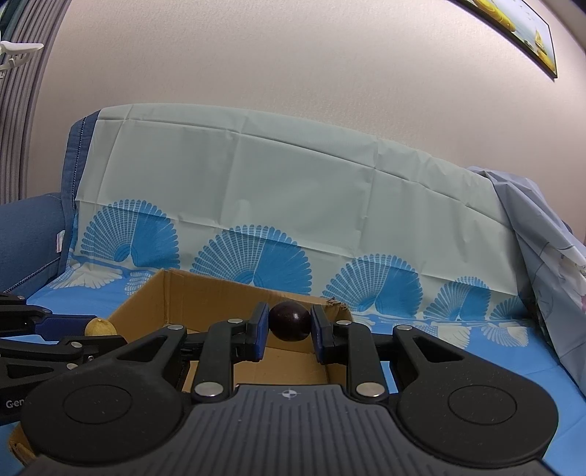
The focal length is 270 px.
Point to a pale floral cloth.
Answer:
[542, 234]

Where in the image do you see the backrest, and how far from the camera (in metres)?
[256, 183], 0.586 metres

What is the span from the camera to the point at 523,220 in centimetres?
62.4

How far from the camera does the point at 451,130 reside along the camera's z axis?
74.8 centimetres

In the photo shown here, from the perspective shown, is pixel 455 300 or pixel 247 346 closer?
pixel 247 346

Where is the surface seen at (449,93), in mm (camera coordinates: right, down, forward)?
(551, -528, 718)

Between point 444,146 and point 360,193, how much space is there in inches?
16.87

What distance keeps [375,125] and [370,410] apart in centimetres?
82.6

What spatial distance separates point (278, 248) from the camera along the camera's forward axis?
600mm

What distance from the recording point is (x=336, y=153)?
0.60 metres

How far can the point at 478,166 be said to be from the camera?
0.78 metres

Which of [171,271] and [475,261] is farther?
[475,261]

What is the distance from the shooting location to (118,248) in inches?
21.90

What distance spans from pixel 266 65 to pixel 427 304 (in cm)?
80.7

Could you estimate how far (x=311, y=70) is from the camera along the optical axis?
0.68m

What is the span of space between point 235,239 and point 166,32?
721 mm

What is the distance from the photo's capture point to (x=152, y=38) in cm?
60.5

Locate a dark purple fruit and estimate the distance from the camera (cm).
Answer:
[289, 326], 12.7 cm

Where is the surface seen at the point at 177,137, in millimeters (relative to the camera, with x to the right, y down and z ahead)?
(-257, -250, 556)

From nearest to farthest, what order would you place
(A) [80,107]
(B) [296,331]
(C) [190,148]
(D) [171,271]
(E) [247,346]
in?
(E) [247,346], (B) [296,331], (D) [171,271], (C) [190,148], (A) [80,107]
